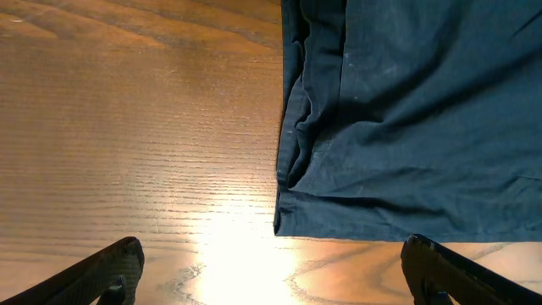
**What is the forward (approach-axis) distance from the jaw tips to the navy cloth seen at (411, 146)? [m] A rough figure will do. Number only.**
0.17

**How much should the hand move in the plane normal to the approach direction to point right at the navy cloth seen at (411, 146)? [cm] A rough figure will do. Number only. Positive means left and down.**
-13, 4

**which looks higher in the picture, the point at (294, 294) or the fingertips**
the fingertips

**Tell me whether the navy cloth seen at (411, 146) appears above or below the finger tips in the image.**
above

